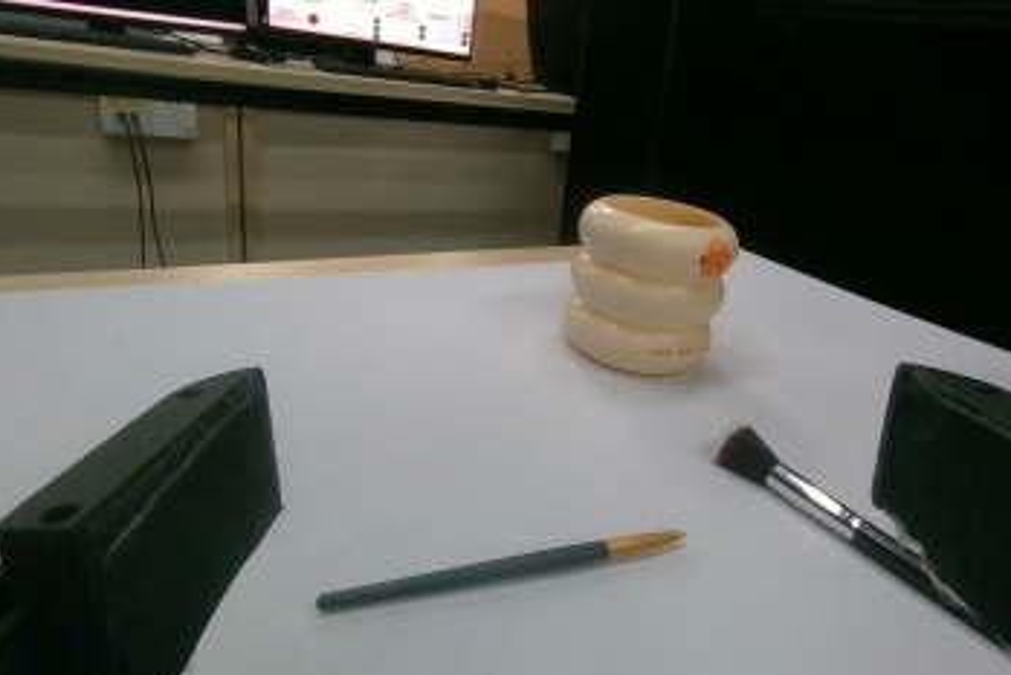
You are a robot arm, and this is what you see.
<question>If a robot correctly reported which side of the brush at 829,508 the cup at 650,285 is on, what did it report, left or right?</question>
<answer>left</answer>
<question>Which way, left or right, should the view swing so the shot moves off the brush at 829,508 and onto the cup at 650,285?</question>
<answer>left</answer>
